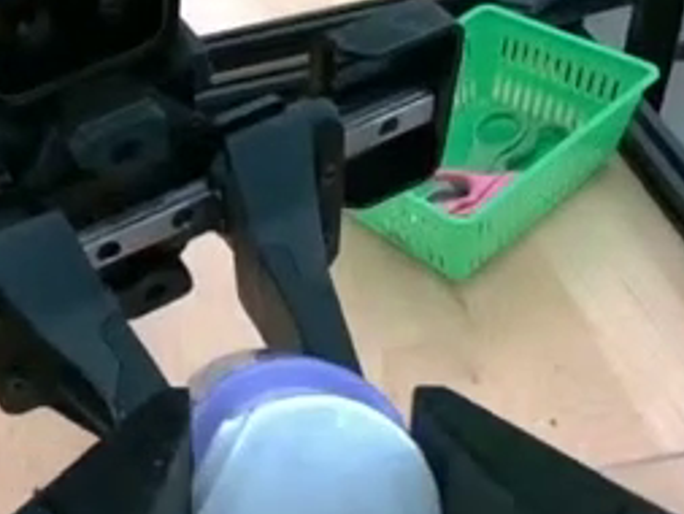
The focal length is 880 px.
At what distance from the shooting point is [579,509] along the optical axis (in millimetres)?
75

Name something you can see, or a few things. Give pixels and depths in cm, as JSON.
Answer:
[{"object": "white cap", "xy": [312, 499], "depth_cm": 9.1}]

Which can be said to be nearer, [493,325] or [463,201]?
[493,325]

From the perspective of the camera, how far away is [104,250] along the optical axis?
21.0 cm

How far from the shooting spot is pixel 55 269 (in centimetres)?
17.5

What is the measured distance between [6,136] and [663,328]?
0.323 meters

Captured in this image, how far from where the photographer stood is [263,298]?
0.636ft

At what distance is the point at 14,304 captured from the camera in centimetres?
17.0

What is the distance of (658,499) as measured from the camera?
0.362m

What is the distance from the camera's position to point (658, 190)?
0.474 metres

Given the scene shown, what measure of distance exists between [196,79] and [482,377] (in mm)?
240

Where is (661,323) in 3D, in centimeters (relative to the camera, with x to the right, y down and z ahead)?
(14.3, 3.0, 42.3)

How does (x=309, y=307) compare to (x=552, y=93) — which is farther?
(x=552, y=93)

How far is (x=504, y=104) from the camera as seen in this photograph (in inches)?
20.97

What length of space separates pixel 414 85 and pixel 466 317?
0.213 meters

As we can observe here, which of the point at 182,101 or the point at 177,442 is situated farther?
the point at 182,101

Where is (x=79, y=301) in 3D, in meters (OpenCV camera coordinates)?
(-0.054, 0.009, 0.174)

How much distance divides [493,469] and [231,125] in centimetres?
14.0
